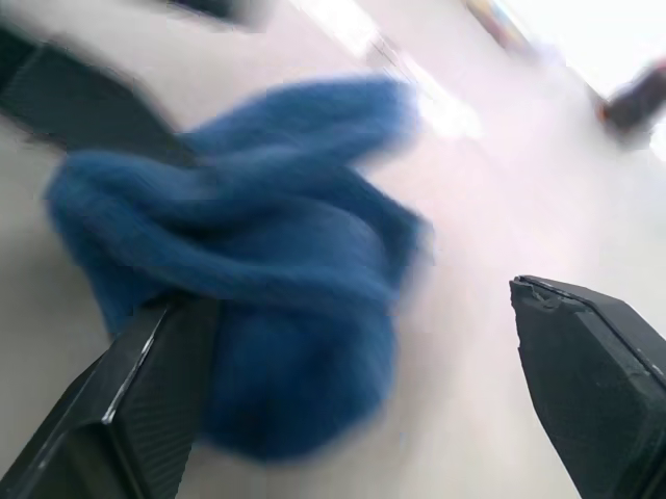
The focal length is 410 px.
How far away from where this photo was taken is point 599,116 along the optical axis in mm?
485

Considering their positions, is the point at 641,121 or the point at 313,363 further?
the point at 641,121

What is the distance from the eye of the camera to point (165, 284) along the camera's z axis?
0.08 m

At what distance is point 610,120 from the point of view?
0.48m

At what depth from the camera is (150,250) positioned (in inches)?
3.00

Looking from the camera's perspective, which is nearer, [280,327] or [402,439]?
[280,327]

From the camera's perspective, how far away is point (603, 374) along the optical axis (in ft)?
0.21

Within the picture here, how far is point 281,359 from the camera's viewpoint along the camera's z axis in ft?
0.30

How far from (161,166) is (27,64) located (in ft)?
0.12

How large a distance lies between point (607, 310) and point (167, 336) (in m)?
0.08

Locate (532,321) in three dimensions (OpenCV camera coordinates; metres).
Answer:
(0.044, 0.016, 0.089)

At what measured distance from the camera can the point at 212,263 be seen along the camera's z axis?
7.8cm

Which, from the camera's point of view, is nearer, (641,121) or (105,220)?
(105,220)

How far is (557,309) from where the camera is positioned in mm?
79

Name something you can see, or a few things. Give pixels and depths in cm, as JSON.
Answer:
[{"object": "sock", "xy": [260, 261], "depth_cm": 8.4}]

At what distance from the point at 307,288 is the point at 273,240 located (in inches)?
0.51

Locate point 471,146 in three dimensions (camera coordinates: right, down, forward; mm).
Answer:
(93, -67, 266)

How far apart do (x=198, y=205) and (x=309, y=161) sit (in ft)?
0.08
